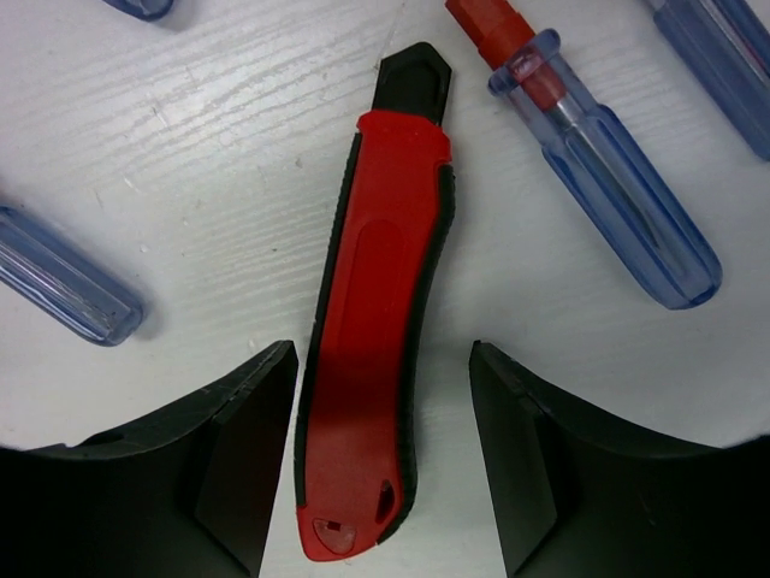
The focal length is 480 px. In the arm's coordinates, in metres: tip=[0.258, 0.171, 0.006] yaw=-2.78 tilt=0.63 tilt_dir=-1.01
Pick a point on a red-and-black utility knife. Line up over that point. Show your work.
Red-and-black utility knife: pixel (373, 325)
Going straight down, the gripper lands at: (380, 353)
Error right in the picture ≈ 0.000 m
Error up in the picture ≈ 0.014 m
Picture right, in the arm's axes = (cos(yaw), sin(yaw)) = (cos(-2.78), sin(-2.78)) = (-0.935, -0.354)
Picture up, in the arm's axes = (-sin(yaw), cos(yaw)) = (0.354, -0.935)
Move = error right × picture right + error up × picture up = 0.000 × (-0.935, -0.354) + 0.014 × (0.354, -0.935) = (0.005, -0.013) m
Goal = tip + move = (0.258, 0.171) + (0.005, -0.013) = (0.263, 0.158) m
Distance to move = √(0.005² + (-0.013)²) = 0.014 m
Lined up before moving (within 0.02 m)? 0.014 < 0.02, so yes
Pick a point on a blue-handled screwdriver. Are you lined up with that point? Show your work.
Blue-handled screwdriver: pixel (626, 205)
Going straight down, the gripper lands at: (380, 353)
Error right in the picture ≈ 0.065 m
Error up in the picture ≈ 0.047 m
Picture right, in the arm's axes = (cos(yaw), sin(yaw)) = (cos(-2.78), sin(-2.78)) = (-0.935, -0.354)
Picture up, in the arm's axes = (-sin(yaw), cos(yaw)) = (0.354, -0.935)
Move = error right × picture right + error up × picture up = 0.065 × (-0.935, -0.354) + 0.047 × (0.354, -0.935) = (-0.044, -0.067) m
Goal = tip + move = (0.258, 0.171) + (-0.044, -0.067) = (0.214, 0.104) m
Distance to move = √((-0.044)² + (-0.067)²) = 0.080 m
Lined up (within 0.02 m)? 0.080 ≥ 0.02, so no
